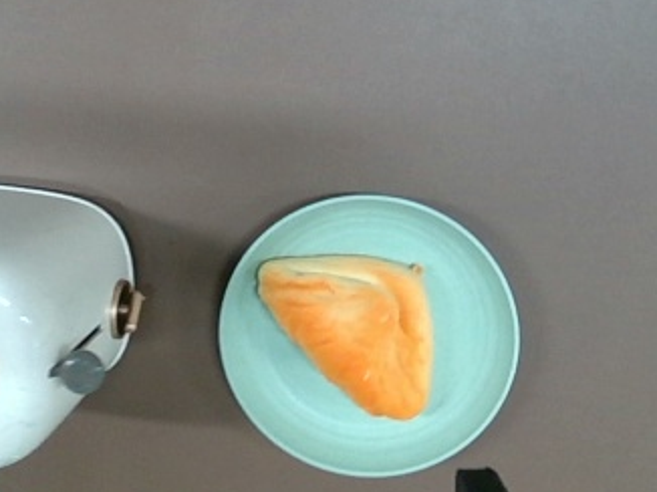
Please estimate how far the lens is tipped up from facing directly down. 15 degrees
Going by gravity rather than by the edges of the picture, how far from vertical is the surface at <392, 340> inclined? 53 degrees
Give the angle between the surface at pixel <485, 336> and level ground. 9 degrees
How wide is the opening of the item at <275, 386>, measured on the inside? 19 cm
